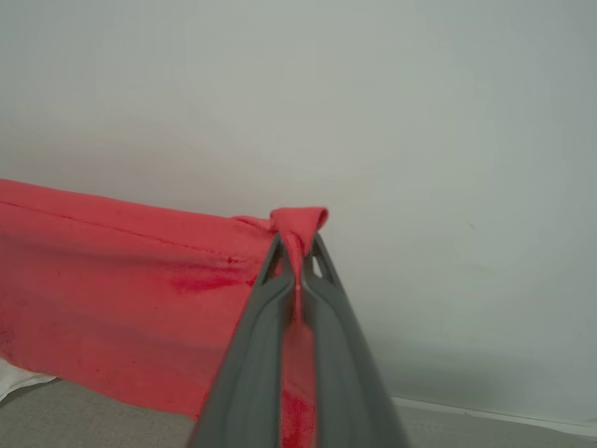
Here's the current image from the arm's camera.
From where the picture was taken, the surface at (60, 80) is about 9 inches away.
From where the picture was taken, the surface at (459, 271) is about 13 inches away.
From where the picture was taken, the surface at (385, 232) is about 12 inches away.
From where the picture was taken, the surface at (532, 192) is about 10 inches away.
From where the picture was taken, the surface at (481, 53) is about 8 inches away.
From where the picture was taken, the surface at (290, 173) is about 11 inches away.
